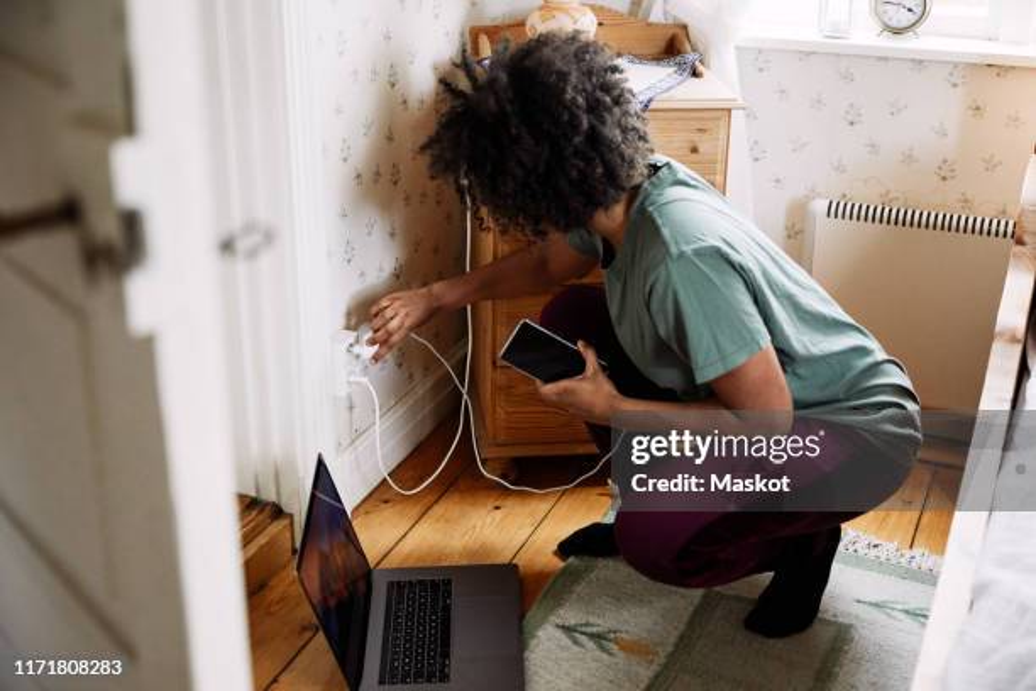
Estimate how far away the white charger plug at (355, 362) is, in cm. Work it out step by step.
Opposite edges: (350, 329), (362, 382)
Physical size ≈ 9.0 cm
Apparent size = √((362 - 350)² + (382 - 329)²) = 54 px
Focal length ≈ 1180 px
Distance from the camera = focal length × physical size / apparent size = 1180 × 9.0 / 54 = 196.7 cm
